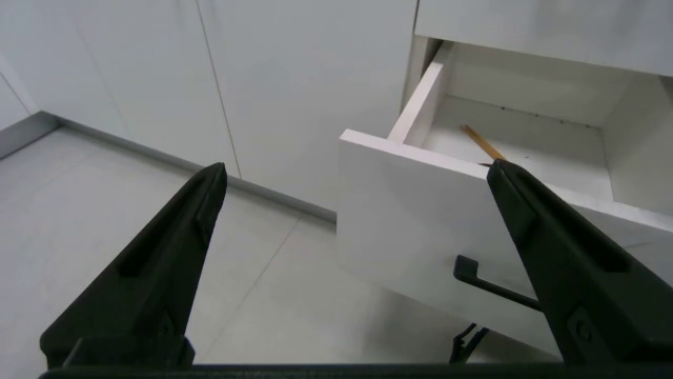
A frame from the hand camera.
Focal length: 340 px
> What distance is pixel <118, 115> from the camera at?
90 cm
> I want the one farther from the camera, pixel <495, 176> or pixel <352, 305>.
Pixel <352, 305>
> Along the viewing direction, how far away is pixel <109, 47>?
75 cm
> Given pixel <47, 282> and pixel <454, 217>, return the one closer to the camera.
Pixel <454, 217>
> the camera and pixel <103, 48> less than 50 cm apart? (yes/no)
No
